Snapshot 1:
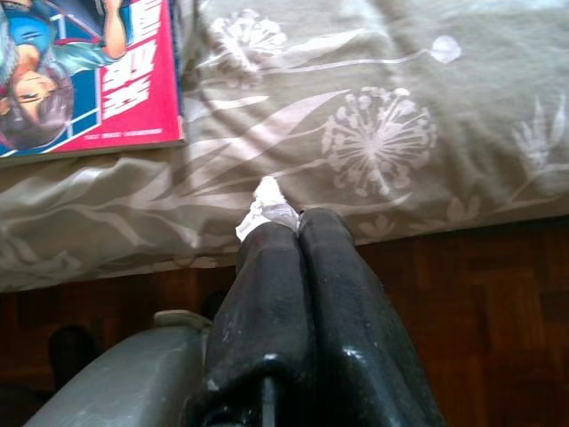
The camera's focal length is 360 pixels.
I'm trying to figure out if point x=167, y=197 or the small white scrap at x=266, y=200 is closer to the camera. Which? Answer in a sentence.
The small white scrap at x=266, y=200 is nearer the lens.

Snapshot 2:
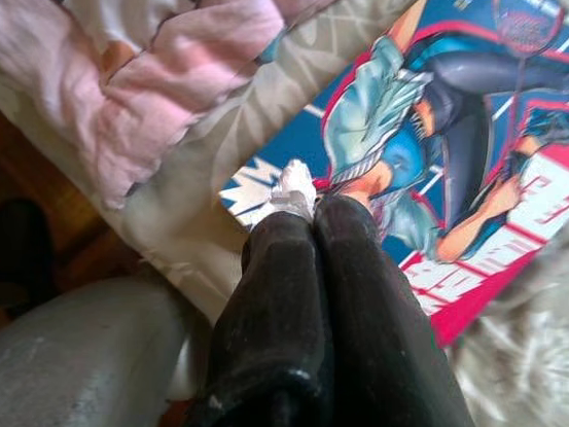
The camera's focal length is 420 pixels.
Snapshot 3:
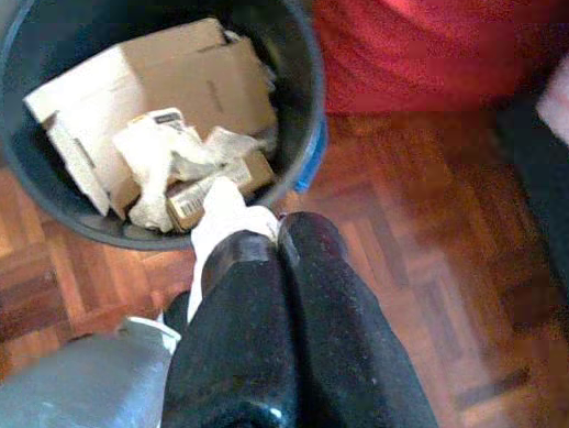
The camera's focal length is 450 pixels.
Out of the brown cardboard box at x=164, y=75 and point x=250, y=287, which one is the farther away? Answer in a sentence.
The brown cardboard box at x=164, y=75 is the more distant one.

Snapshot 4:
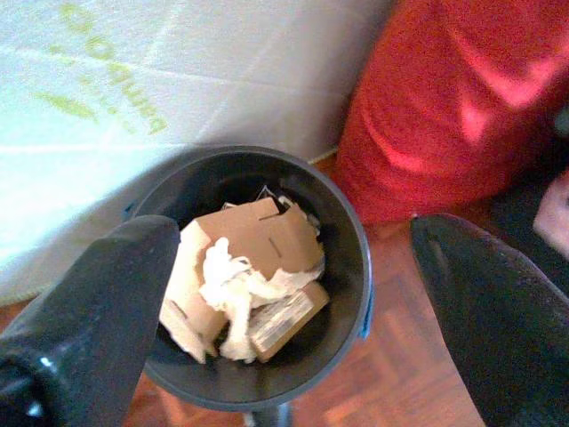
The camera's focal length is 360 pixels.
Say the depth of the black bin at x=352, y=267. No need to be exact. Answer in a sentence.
The black bin at x=352, y=267 sits about 45 centimeters away.

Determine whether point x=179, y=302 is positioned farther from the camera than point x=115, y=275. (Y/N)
Y

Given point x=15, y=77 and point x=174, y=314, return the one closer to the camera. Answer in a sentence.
Point x=15, y=77 sits closer.

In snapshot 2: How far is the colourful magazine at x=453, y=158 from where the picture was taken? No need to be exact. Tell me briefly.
21 centimeters or so.

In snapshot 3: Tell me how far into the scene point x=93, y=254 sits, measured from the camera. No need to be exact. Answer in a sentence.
I'd say 65 centimeters.

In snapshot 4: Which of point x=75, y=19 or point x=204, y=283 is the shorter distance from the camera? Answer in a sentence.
That's point x=75, y=19.

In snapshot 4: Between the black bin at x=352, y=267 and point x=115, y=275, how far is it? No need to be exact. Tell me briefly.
Just about 41 centimeters.

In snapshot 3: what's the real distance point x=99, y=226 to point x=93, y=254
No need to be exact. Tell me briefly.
About 28 centimeters, straight-line.

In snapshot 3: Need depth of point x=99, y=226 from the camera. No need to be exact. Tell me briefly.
40 centimeters, roughly.

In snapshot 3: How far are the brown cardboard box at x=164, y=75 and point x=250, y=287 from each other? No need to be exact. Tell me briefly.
About 49 centimeters, straight-line.

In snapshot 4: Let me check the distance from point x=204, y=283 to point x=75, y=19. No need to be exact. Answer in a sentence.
I'd say 38 centimeters.

